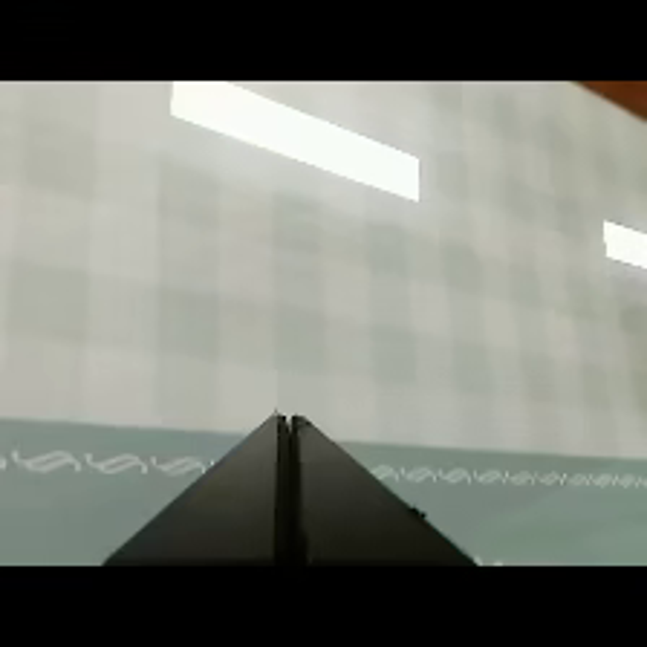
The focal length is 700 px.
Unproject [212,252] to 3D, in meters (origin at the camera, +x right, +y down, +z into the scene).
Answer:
(-0.053, -0.049, 0.416)

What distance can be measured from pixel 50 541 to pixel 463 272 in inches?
14.07

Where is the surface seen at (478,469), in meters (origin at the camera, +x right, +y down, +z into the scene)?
(0.126, 0.096, 0.495)

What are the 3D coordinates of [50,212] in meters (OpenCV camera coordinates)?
(-0.132, -0.064, 0.364)

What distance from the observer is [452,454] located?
0.485 metres

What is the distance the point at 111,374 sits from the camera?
0.362 meters

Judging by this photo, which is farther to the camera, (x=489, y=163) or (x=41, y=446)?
(x=489, y=163)

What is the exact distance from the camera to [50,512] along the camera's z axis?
326 millimetres

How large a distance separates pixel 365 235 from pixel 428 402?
12.6 cm

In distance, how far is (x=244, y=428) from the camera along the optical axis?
0.398m

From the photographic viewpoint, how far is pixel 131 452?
357 millimetres

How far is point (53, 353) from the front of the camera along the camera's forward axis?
1.139 ft

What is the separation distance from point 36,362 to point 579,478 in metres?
0.424

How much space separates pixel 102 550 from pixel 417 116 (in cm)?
40.2

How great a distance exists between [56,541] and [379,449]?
20.9 centimetres

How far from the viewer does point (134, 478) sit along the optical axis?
0.353 m

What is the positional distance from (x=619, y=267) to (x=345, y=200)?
13.23 inches

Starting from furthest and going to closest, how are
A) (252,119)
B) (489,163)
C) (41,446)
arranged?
(489,163) → (252,119) → (41,446)

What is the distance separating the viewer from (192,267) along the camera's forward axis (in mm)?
405

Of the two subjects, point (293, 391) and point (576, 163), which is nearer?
point (293, 391)

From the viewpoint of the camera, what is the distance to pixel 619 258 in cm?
67.8

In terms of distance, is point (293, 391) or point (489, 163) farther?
point (489, 163)

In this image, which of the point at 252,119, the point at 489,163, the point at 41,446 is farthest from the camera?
the point at 489,163
